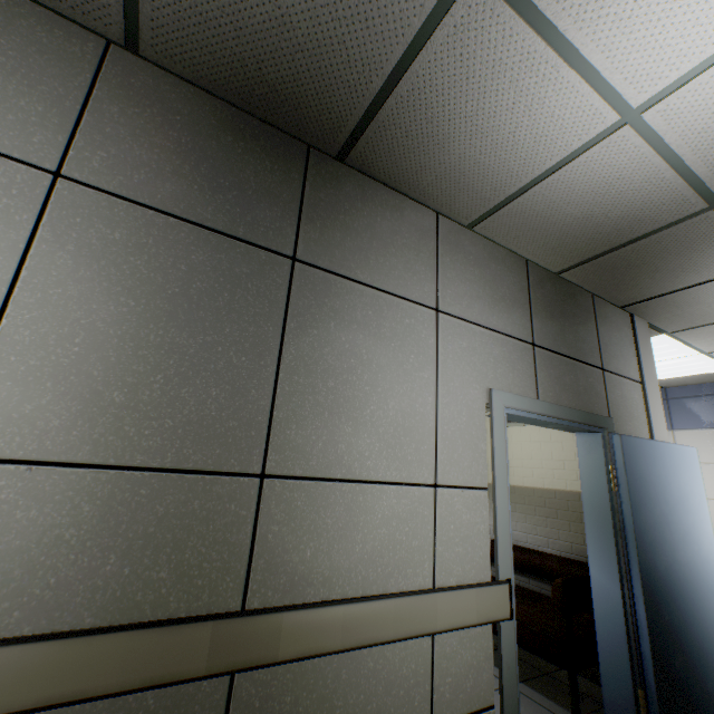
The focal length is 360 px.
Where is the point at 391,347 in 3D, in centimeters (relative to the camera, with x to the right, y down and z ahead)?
(18, -5, 192)

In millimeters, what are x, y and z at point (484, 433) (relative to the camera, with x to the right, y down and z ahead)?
(762, 456, 2131)

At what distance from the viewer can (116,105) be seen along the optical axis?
4.83 feet

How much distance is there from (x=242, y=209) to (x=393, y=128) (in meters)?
0.85

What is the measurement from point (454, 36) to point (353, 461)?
1796mm

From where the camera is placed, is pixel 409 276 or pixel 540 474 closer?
pixel 409 276

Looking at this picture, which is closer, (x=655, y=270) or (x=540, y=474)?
(x=655, y=270)

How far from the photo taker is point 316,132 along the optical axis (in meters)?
1.83

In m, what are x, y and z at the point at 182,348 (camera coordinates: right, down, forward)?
(-0.68, -0.03, 1.39)

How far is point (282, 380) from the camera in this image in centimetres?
157

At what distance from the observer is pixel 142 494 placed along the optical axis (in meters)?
1.23

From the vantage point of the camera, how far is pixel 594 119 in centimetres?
167

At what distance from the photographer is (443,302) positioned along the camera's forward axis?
2.20m

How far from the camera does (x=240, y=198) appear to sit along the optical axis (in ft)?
5.45

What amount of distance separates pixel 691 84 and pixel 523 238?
1.09 m

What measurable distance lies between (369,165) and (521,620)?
12.0ft

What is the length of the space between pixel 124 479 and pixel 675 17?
8.31 feet

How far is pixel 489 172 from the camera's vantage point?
1995 millimetres

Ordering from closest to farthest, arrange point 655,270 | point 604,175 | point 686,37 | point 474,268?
point 686,37
point 604,175
point 474,268
point 655,270

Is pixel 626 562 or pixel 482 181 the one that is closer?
pixel 482 181

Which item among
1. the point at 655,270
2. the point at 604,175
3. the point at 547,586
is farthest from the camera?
the point at 547,586

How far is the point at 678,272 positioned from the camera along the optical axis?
277cm

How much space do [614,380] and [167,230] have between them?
11.3 feet
